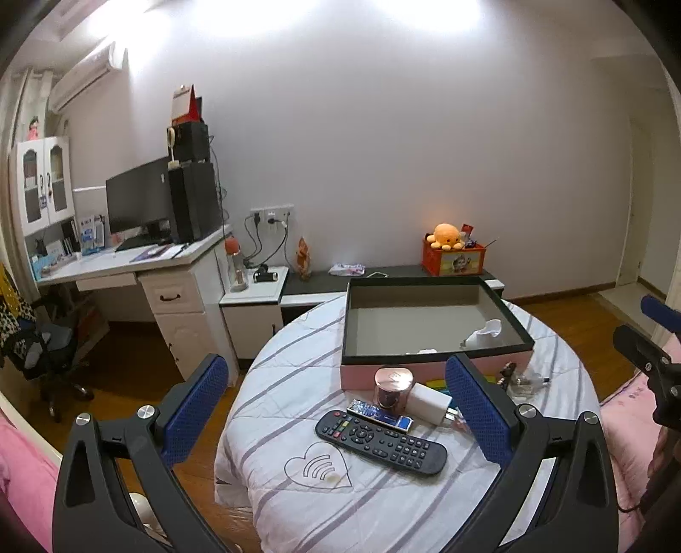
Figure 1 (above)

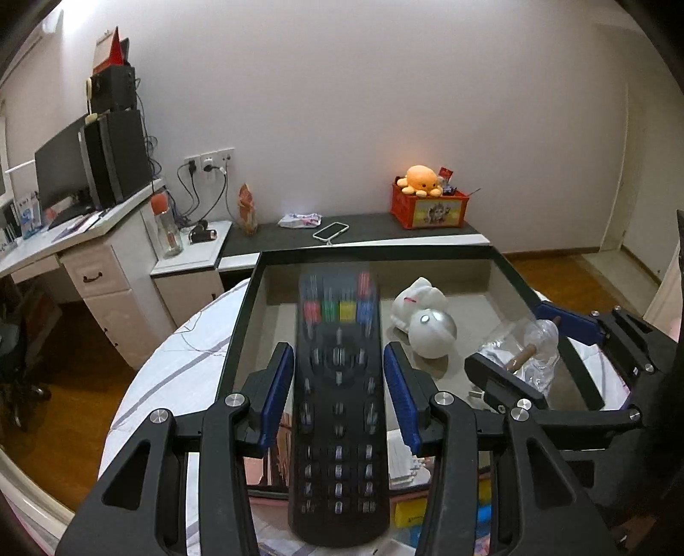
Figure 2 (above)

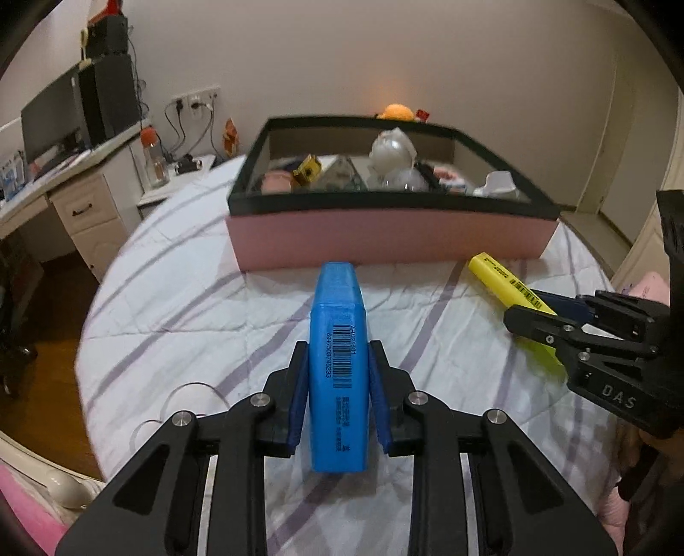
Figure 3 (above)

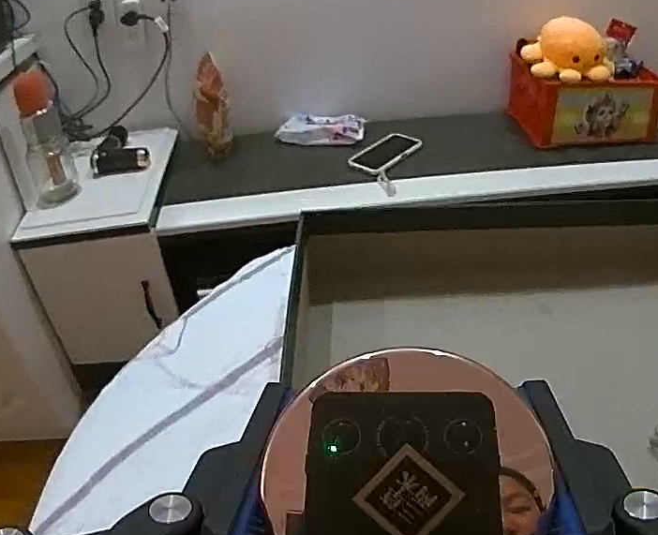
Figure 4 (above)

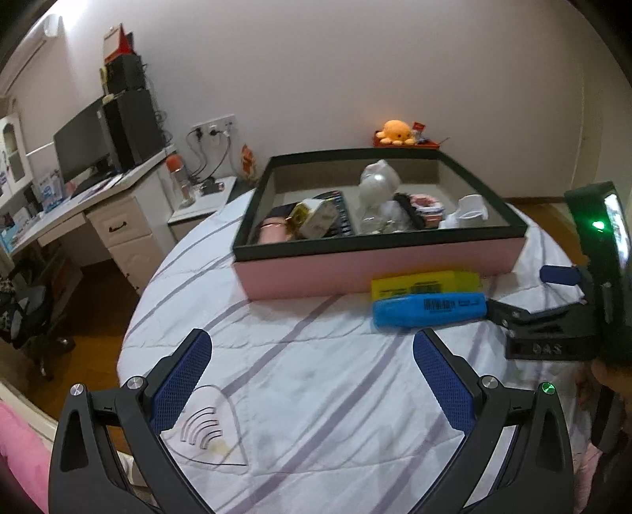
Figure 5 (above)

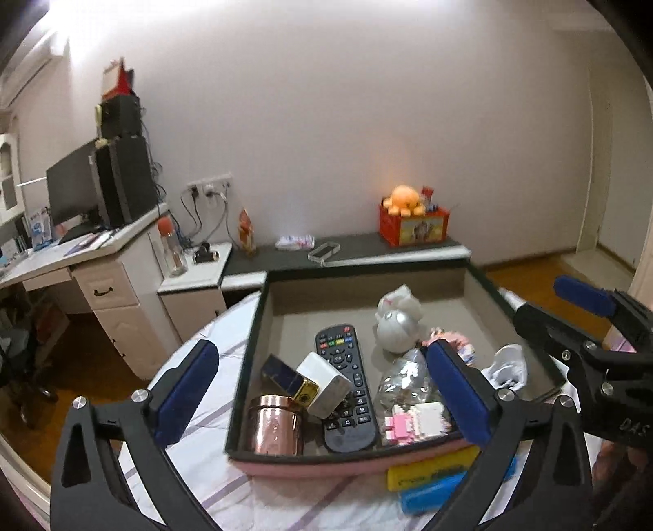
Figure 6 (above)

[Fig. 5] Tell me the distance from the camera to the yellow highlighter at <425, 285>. 18.4 cm.
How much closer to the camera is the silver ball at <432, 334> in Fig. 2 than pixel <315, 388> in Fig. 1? 12.9 cm.
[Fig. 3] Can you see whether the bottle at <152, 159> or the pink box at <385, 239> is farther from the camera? The bottle.
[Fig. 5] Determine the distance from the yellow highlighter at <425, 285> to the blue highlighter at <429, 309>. 2.4 cm.
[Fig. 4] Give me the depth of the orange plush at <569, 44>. 103.4 cm.
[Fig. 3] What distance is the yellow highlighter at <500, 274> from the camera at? 15.8 cm.
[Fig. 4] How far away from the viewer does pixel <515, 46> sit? 122.3 cm.
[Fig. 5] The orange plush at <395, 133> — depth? 101.5 cm.
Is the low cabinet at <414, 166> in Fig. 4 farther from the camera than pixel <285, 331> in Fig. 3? Yes.
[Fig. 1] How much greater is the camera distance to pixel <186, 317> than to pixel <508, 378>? 73.5 cm.
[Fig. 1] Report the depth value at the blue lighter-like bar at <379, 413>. 27.2 cm.
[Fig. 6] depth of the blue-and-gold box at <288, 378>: 18.7 cm.
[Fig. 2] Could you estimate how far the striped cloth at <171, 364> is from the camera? 21.7 cm.
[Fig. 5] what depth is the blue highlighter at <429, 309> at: 16.8 cm.
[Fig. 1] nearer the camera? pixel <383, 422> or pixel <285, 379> Pixel <383, 422>.
